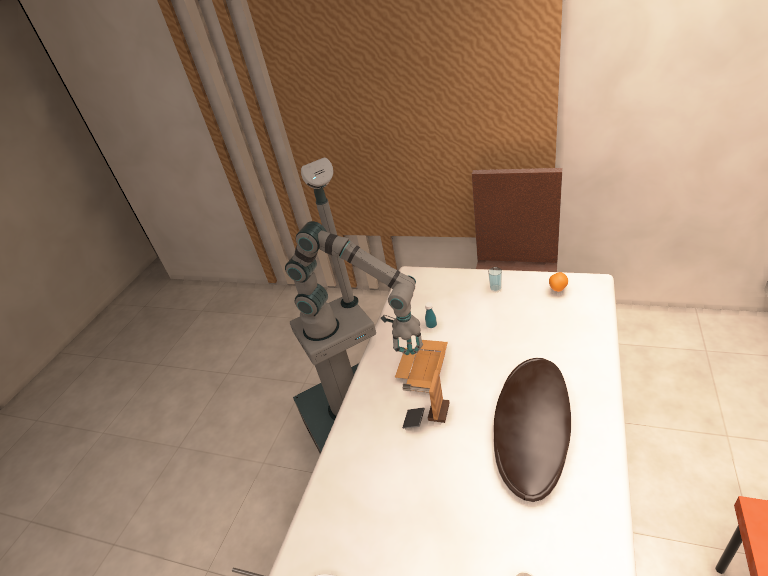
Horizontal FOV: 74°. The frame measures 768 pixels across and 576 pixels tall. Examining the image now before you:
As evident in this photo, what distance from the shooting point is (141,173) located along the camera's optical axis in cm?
389.7

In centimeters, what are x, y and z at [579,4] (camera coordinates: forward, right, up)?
(240.3, 92.9, 134.7)

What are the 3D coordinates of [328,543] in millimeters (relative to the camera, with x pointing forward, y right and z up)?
(1701, -187, -859)

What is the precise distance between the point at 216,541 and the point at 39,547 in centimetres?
101.8

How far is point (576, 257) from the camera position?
129.36 inches

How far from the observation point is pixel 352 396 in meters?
2.181

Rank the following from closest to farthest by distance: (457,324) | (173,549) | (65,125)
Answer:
(457,324) → (173,549) → (65,125)

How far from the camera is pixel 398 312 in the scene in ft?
6.327

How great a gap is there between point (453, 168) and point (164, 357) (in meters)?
2.514

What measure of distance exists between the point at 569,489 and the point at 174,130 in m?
3.310

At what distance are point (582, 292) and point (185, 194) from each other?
2.984 m

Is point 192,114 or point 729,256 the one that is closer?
point 729,256

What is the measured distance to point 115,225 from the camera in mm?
4494

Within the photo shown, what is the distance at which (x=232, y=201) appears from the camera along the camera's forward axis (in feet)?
12.521

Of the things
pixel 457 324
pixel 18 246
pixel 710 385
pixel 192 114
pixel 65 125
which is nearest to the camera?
pixel 457 324

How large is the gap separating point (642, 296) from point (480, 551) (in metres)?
2.358

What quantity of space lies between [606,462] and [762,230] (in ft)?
6.438

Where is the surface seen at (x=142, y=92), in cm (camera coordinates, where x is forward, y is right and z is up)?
(342.0, -163.3, 132.2)

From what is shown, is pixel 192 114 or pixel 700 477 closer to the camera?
pixel 700 477

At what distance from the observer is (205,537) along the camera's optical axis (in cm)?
261.6

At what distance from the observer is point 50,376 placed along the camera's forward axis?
3.835m

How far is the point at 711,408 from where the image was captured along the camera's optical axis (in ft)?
8.866

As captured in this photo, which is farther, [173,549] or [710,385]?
[710,385]
